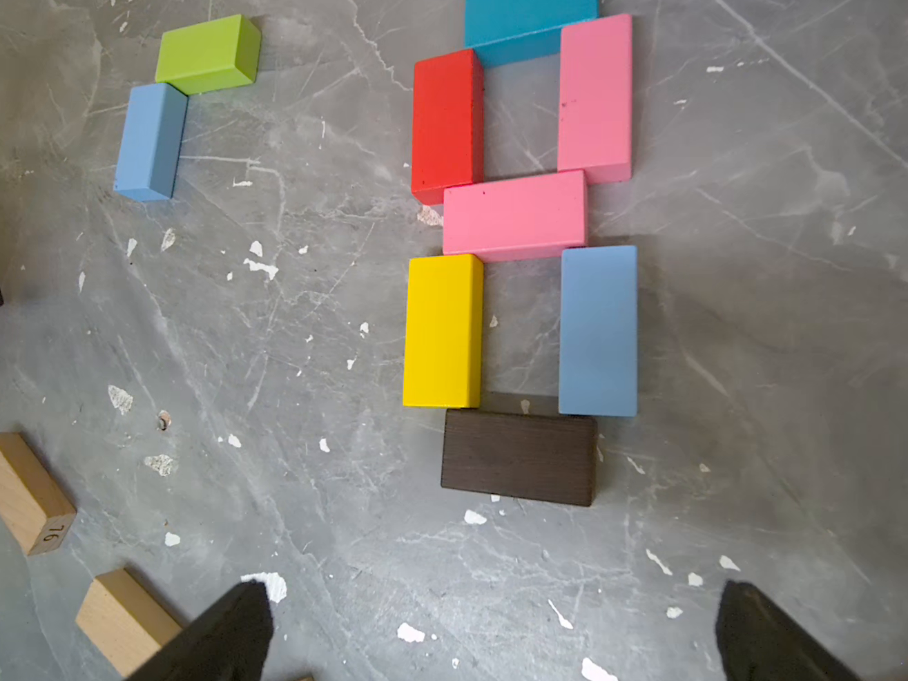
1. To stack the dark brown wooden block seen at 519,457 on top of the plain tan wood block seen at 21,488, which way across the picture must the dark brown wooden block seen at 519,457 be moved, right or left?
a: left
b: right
a
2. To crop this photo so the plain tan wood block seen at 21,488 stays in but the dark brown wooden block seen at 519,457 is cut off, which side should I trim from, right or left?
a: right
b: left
a
